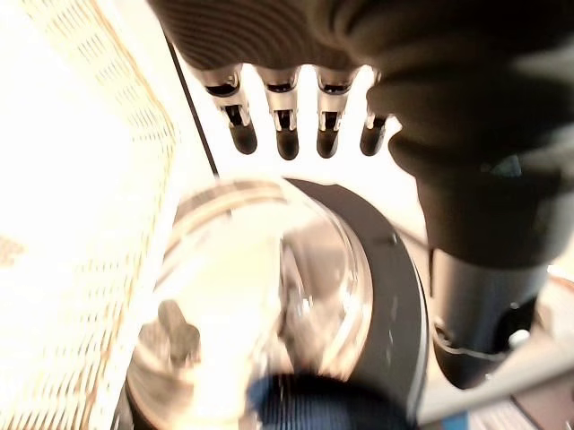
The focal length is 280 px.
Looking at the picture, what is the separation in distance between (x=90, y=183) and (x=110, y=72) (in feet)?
0.39

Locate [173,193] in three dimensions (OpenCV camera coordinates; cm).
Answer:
(-13.0, -4.2, 30.6)

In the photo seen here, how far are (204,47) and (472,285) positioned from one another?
95 millimetres

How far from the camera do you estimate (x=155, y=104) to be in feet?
1.07

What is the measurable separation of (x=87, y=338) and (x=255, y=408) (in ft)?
0.46

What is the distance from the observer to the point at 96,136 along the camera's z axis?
305 mm

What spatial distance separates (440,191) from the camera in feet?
0.21

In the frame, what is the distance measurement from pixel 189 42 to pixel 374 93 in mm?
50

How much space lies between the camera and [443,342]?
0.308 ft

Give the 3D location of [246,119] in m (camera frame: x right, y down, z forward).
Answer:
(-0.024, -0.057, 0.143)

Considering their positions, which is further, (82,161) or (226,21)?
(82,161)

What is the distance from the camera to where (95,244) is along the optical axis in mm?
274

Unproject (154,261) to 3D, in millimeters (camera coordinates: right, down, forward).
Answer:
(-128, 28, 259)

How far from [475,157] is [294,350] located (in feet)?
0.64

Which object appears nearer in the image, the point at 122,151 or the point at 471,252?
the point at 471,252

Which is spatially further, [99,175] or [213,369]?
[99,175]

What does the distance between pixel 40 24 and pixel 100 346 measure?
0.29 metres

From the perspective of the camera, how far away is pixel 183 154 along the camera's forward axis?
1.101ft

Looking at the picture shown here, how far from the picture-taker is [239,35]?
7.1cm

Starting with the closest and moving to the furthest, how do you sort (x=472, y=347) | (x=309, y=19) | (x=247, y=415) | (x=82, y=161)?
(x=309, y=19) → (x=472, y=347) → (x=247, y=415) → (x=82, y=161)

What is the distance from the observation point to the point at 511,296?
0.233ft

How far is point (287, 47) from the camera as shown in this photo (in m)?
0.07

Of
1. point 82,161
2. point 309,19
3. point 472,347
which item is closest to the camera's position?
point 309,19
